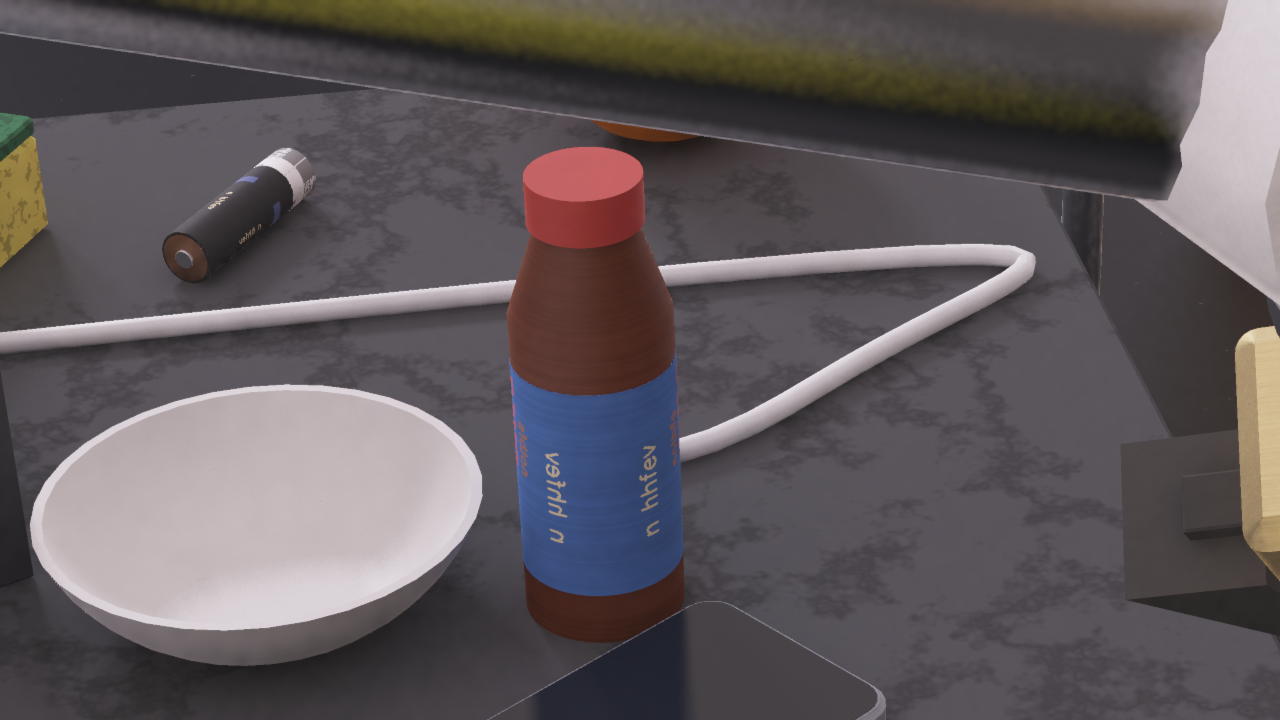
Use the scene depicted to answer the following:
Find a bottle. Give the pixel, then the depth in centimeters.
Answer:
[595,403], 79.5 centimeters

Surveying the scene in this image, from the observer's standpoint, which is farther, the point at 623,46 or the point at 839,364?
the point at 839,364

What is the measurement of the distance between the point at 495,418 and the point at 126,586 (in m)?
0.134

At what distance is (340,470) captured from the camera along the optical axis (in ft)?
2.900

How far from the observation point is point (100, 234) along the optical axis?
3.423 ft

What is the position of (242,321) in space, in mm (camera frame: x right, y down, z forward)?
(-123, -12, 980)

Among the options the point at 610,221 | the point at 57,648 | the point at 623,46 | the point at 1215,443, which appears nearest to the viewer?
the point at 623,46

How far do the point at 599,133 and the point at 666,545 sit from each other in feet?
0.974

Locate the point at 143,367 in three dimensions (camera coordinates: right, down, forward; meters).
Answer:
(-0.152, 0.002, 0.967)

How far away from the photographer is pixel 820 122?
40.6 centimetres

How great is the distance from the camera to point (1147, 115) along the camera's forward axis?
408 mm

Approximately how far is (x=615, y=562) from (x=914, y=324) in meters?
0.176

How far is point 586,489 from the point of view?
2.651 feet

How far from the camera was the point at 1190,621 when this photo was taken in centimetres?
83.0

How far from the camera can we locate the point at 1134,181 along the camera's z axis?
0.418 metres

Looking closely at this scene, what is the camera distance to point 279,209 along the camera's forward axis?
3.399 ft

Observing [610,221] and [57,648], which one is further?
[57,648]

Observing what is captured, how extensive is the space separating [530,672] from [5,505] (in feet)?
0.500

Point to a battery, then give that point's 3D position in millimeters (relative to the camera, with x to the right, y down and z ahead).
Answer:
(238, 215), at (-129, -47, 1018)
